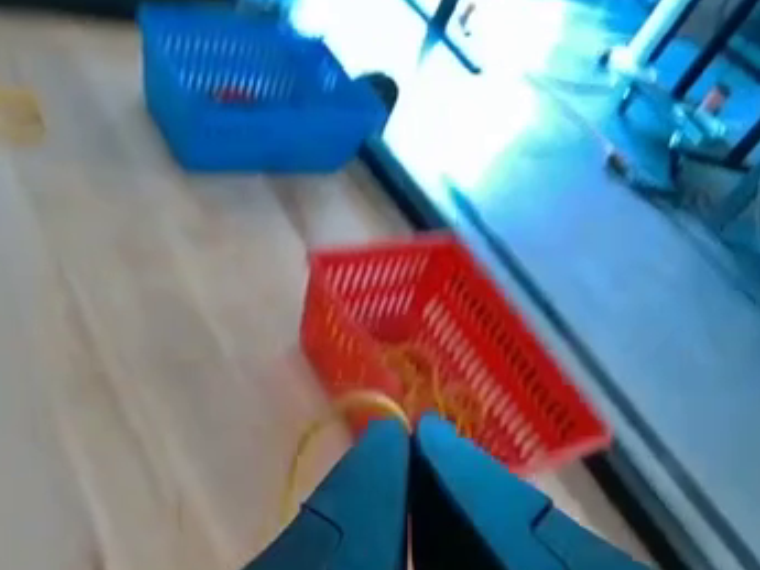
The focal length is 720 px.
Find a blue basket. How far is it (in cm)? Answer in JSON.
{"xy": [223, 80], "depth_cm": 54.0}
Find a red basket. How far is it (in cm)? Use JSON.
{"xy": [404, 293], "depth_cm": 44.1}
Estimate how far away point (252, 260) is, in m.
0.437
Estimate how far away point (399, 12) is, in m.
3.242
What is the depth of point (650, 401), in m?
2.029
